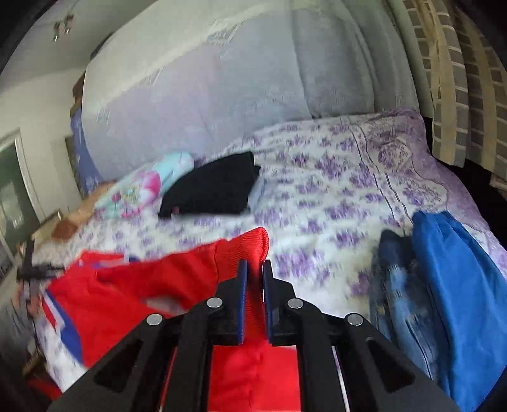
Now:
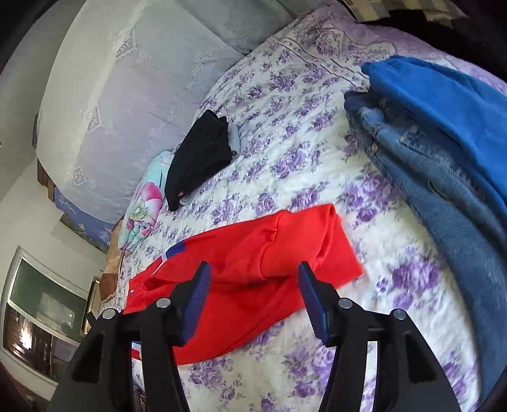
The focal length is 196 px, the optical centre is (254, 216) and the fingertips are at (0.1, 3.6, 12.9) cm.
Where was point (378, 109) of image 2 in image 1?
[405, 269]
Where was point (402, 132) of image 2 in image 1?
[413, 311]
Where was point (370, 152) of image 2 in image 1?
[374, 310]
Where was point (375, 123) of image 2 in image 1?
[397, 289]
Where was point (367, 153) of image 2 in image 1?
[371, 306]
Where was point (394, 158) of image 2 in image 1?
[391, 330]
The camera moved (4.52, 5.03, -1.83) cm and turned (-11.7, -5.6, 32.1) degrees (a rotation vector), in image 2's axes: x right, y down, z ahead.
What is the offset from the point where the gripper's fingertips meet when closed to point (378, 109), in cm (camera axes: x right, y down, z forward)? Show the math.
Match in image 1: (405, 269)
Lens distortion: too large to triangulate
Estimated depth ≈ 17.2 cm
Right of the camera ≈ 14.7 cm
Down from the camera ≈ -12.7 cm
From the fingertips = (right, down, depth) − fingertips = (14.7, -12.7, 17.2) − (0.1, 3.6, 12.9) = (14.6, -16.3, 4.3) cm
Between the fingers? no
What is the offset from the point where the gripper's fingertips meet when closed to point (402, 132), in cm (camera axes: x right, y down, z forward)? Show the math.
Match in image 1: (413, 311)
Lens distortion: too large to triangulate
Estimated depth ≈ 13.8 cm
Right of the camera ≈ 14.6 cm
Down from the camera ≈ -8.3 cm
From the fingertips = (right, down, depth) − fingertips = (14.6, -8.3, 13.8) − (0.1, 3.6, 12.9) = (14.5, -11.9, 0.9) cm
Between the fingers? no
